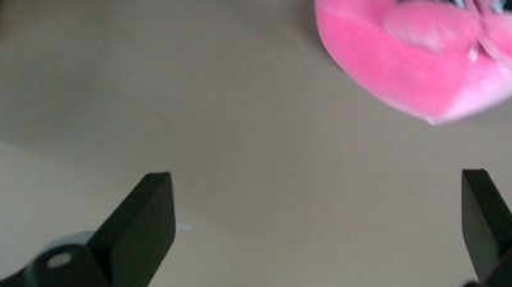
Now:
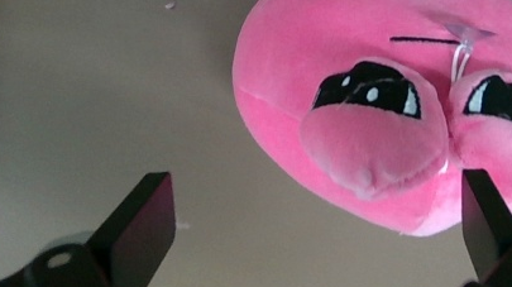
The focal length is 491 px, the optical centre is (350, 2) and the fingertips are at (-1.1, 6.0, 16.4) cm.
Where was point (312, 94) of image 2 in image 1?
[388, 2]
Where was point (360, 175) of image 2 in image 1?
[432, 32]
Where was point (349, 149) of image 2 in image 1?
[424, 19]
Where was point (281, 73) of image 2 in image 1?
out of view
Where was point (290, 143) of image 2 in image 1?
[365, 44]
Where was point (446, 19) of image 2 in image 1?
out of view
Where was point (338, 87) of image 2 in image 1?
out of view
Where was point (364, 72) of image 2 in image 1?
out of view
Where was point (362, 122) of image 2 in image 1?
[431, 6]
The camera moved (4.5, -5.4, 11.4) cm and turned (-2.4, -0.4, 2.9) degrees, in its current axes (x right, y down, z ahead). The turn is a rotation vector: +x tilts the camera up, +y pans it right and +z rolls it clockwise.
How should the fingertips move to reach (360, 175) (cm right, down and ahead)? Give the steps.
Match in image 1: (432, 32)
Lens distortion: small
Without the rotation = (432, 32) rotated by (2.4, 0.4, -2.9) degrees = (436, 7)
Shift in y = 7 − 175 = -168 px
Pixels from centre = 7 − 2 = 5 px
Depth = (focal length × move down − pixels from centre × move ahead) ÷ shift = (491 × (-5.4) − 5 × 11.4) ÷ (-168) = (-2651.4 − 57) ÷ (-168) = -2708.4 ÷ (-168) = 16.1 cm
Right of the camera = (x − centre x) × depth ÷ focal length = (360 − 350) × 16.1 ÷ 491 = 0.3 cm
Down from the camera = (y − centre y) × depth ÷ focal length = (175 − 2) × 16.1 ÷ 491 = 5.7 cm
Offset = (right, down, depth) − fingertips = (0.3, 5.7, 16.1) − (-1.1, 6.0, 16.4) = (1.4, -0.3, -0.3) cm
If I closed now, would that point be between the fingertips? yes
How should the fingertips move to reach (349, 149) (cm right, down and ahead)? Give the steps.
Match in image 1: (424, 19)
Lens distortion: small
Without the rotation = (424, 19) rotated by (2.4, 0.4, -2.9) degrees = (428, -5)
Shift in y = -5 − 149 = -154 px
Pixels from centre = -5 − 2 = -7 px
Depth = (focal length × move down − pixels from centre × move ahead) ÷ shift = (491 × (-5.4) − (-7) × 11.4) ÷ (-154) = (-2651.4 − (-79.8)) ÷ (-154) = -2571.6 ÷ (-154) = 16.7 cm
Right of the camera = (x − centre x) × depth ÷ focal length = (349 − 350) × 16.7 ÷ 491 = 0.0 cm
Down from the camera = (y − centre y) × depth ÷ focal length = (149 − 2) × 16.7 ÷ 491 = 5.0 cm
Offset = (right, down, depth) − fingertips = (0.0, 5.0, 16.7) − (-1.1, 6.0, 16.4) = (1.1, -1.0, 0.3) cm
If I closed now, would that point be between the fingertips? yes
